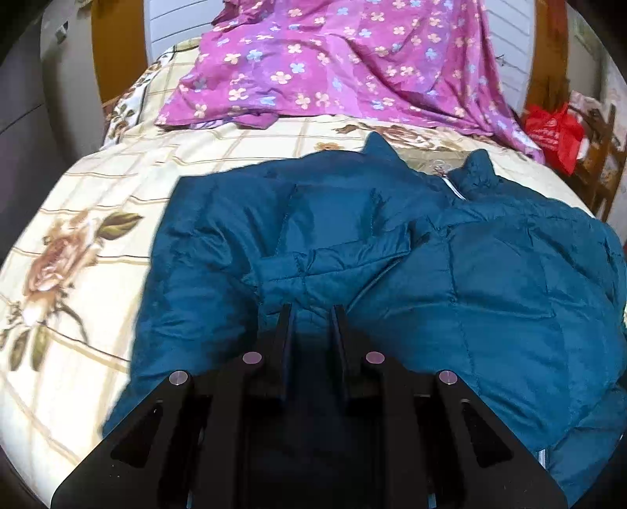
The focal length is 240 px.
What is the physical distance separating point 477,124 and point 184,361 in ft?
3.20

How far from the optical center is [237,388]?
0.06 meters

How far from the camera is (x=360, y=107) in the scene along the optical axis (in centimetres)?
55.9

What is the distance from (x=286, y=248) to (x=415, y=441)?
127mm

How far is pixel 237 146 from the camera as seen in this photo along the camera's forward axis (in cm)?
34.0

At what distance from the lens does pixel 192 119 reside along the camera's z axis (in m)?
0.43

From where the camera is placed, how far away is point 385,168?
7.82 inches

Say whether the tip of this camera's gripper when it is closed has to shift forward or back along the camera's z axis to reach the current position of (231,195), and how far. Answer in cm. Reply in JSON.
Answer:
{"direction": "forward", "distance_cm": 2.9}

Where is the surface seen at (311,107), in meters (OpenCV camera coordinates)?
(0.002, -0.343, 0.482)

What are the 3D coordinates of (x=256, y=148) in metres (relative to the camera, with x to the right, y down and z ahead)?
(-0.082, -0.162, 0.334)

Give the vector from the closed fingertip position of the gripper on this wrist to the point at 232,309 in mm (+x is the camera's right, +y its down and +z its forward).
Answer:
(-41, -7, -10)

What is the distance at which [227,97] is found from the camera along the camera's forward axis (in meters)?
0.42

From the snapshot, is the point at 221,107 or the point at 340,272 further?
the point at 221,107

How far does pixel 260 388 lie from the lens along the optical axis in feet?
0.21

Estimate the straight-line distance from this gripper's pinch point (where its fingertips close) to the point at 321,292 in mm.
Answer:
16

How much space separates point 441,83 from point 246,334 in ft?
3.14

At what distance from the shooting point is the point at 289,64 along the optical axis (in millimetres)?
432

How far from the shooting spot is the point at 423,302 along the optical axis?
127mm

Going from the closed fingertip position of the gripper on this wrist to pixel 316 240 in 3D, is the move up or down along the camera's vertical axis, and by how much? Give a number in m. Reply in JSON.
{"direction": "up", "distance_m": 0.045}

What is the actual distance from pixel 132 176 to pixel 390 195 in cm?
37.2

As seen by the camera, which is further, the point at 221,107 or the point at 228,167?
the point at 221,107

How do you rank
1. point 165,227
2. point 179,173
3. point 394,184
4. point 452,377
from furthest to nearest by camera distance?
point 179,173, point 394,184, point 165,227, point 452,377

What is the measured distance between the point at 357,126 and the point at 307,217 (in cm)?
34.7

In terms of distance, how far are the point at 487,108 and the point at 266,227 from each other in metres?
0.95

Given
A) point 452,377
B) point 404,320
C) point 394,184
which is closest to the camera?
point 452,377

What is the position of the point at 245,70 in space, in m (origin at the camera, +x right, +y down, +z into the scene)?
(-0.146, -0.417, 0.409)

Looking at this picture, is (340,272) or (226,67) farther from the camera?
(226,67)
